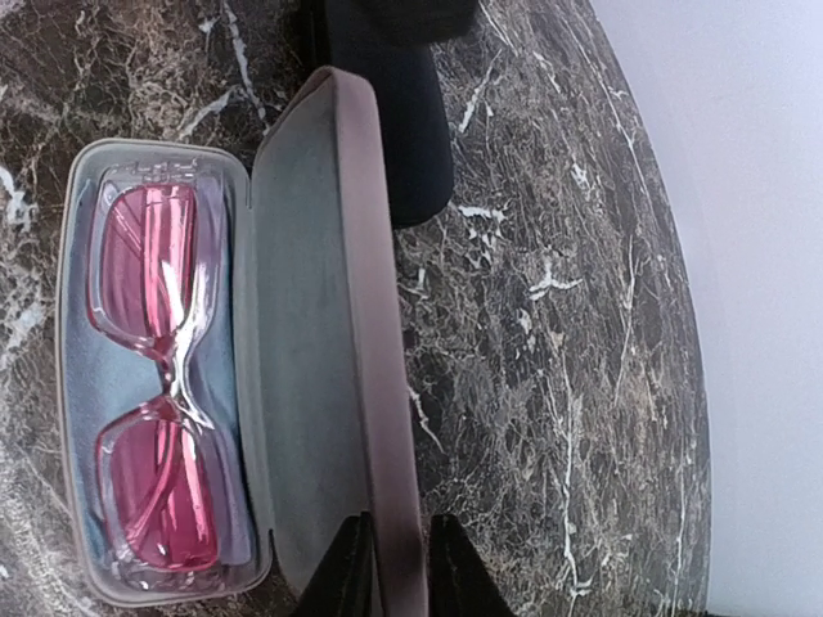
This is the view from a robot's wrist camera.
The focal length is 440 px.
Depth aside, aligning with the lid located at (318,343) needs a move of 2.1 centimetres to the left and 3.1 centimetres up.
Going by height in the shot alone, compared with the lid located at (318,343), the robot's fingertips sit lower.
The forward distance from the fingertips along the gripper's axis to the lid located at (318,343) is 3.5 centimetres.
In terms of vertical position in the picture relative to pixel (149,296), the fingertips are further down.
